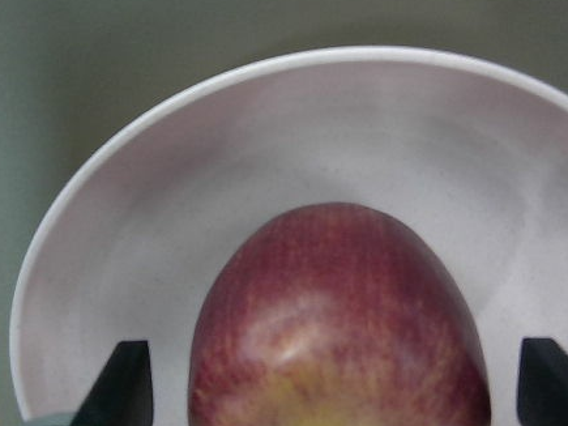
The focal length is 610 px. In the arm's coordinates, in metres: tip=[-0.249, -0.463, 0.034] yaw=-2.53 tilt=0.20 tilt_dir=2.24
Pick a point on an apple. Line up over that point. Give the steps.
Apple: at (340, 396)
Spot straight below the gripper: (332, 356)
Gap right in the image: about -0.001 m
Gap up in the image: about 0.018 m, ignoring height (the point only appears below the landing spot because of the viewpoint)
Image right, in the arm's axes = (cos(yaw), sin(yaw)) = (cos(-2.53), sin(-2.53)) = (-0.819, -0.574)
Image up, in the arm's axes = (-sin(yaw), cos(yaw)) = (0.574, -0.819)
Move = gap right * image right + gap up * image up = -0.001 * (-0.819, -0.574) + 0.018 * (0.574, -0.819) = (0.011, -0.014) m
Target = tip + move = (-0.249, -0.463) + (0.011, -0.014) = (-0.238, -0.477) m
Length of the move = sqrt(0.011^2 + (-0.014)^2) = 0.018 m
Lined up before moving (within 0.02 m)? 0.018 < 0.02, so yes
